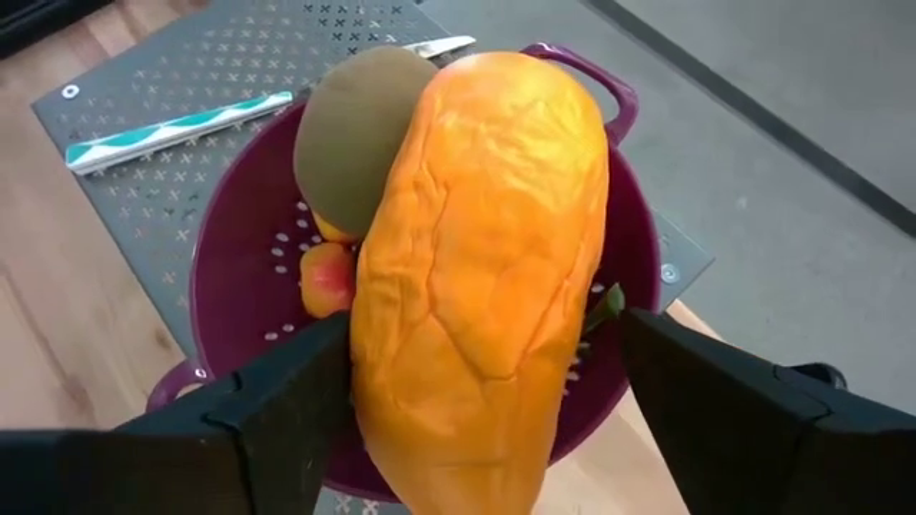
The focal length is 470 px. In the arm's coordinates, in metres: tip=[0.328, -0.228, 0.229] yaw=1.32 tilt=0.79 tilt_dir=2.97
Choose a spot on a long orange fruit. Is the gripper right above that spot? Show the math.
Long orange fruit: at (478, 271)
Going straight down, the gripper lands at: (499, 334)
Gap right in the picture ≈ -0.003 m
Gap up in the picture ≈ 0.005 m
Picture right, in the arm's axes = (cos(yaw), sin(yaw)) = (cos(1.32), sin(1.32)) = (0.248, 0.969)
Picture up, in the arm's axes = (-sin(yaw), cos(yaw)) = (-0.969, 0.248)
Move = gap right × picture right + gap up × picture up = -0.003 × (0.248, 0.969) + 0.005 × (-0.969, 0.248) = (-0.006, -0.002) m
Target = tip + move = (0.328, -0.228) + (-0.006, -0.002) = (0.322, -0.230) m
Distance to move = √((-0.006)² + (-0.002)²) = 0.006 m
Lined up (within 0.02 m)? 0.006 < 0.02, so yes
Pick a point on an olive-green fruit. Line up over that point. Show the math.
Olive-green fruit: at (351, 129)
Going straight down, the gripper lands at: (499, 334)
Gap right in the picture ≈ -0.040 m
Gap up in the picture ≈ 0.061 m
Picture right, in the arm's axes = (cos(yaw), sin(yaw)) = (cos(1.32), sin(1.32)) = (0.248, 0.969)
Picture up, in the arm's axes = (-sin(yaw), cos(yaw)) = (-0.969, 0.248)
Move = gap right × picture right + gap up × picture up = -0.040 × (0.248, 0.969) + 0.061 × (-0.969, 0.248) = (-0.069, -0.024) m
Target = tip + move = (0.328, -0.228) + (-0.069, -0.024) = (0.259, -0.252) m
Distance to move = √((-0.069)² + (-0.024)²) = 0.073 m
Lined up before the move (within 0.02 m)? 0.073 ≥ 0.02, so no
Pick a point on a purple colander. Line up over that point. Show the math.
Purple colander: at (231, 271)
Going straight down, the gripper lands at: (499, 334)
Gap right in the picture ≈ -0.091 m
Gap up in the picture ≈ 0.033 m
Picture right, in the arm's axes = (cos(yaw), sin(yaw)) = (cos(1.32), sin(1.32)) = (0.248, 0.969)
Picture up, in the arm's axes = (-sin(yaw), cos(yaw)) = (-0.969, 0.248)
Move = gap right × picture right + gap up × picture up = -0.091 × (0.248, 0.969) + 0.033 × (-0.969, 0.248) = (-0.055, -0.080) m
Target = tip + move = (0.328, -0.228) + (-0.055, -0.080) = (0.273, -0.308) m
Distance to move = √((-0.055)² + (-0.080)²) = 0.097 m
Lined up before the move (within 0.02 m)? 0.097 ≥ 0.02, so no
